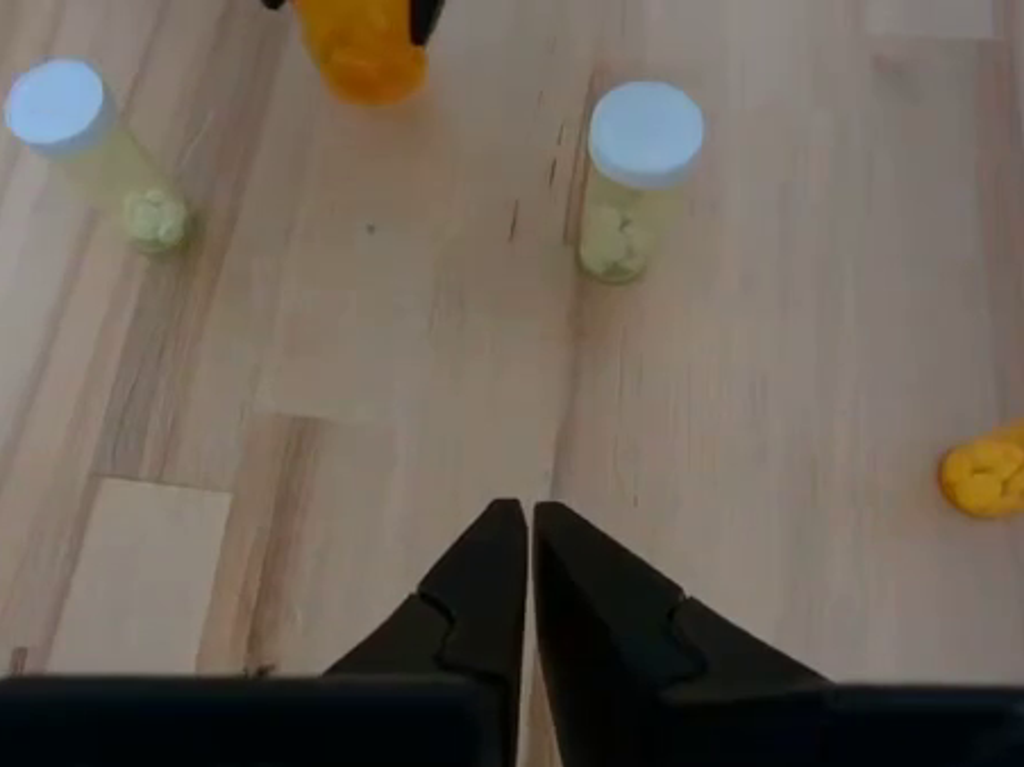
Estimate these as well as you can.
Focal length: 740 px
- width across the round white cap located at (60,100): 2.5 cm
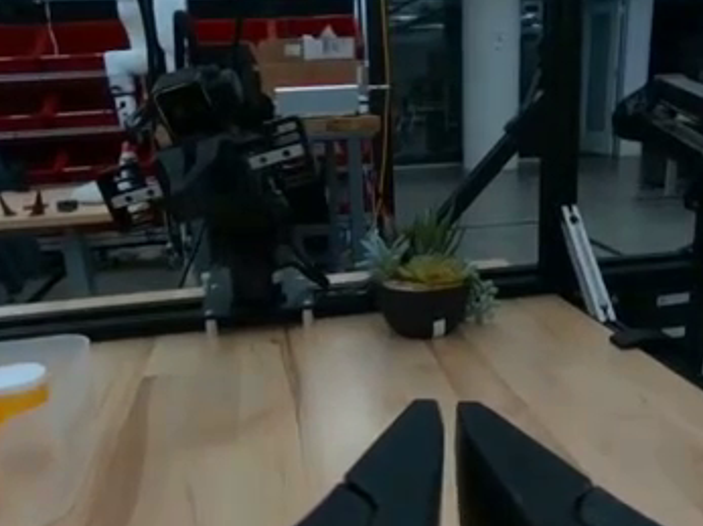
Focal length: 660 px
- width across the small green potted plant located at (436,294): 10.1 cm
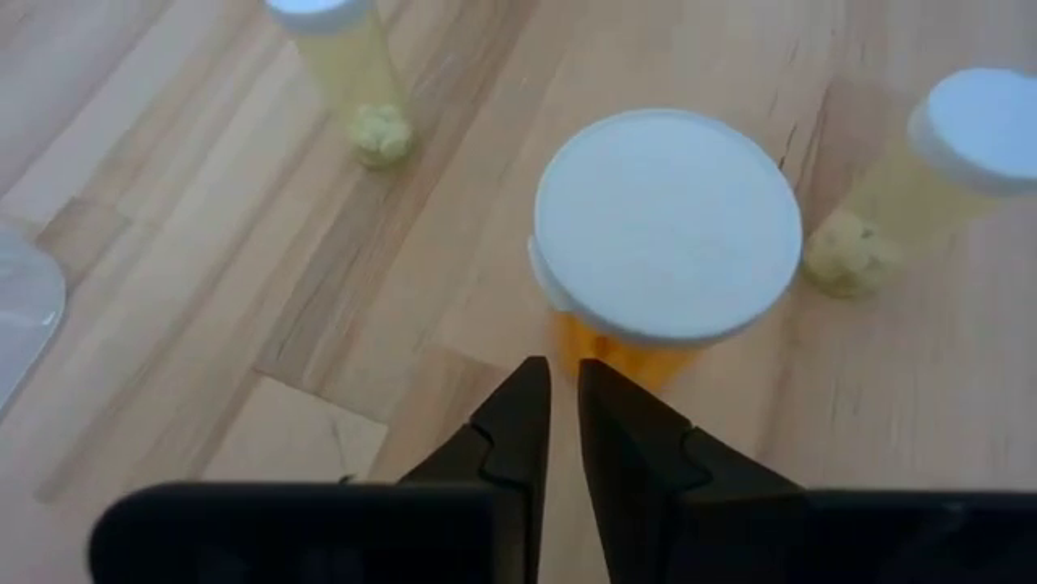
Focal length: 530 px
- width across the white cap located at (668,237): 4.5 cm
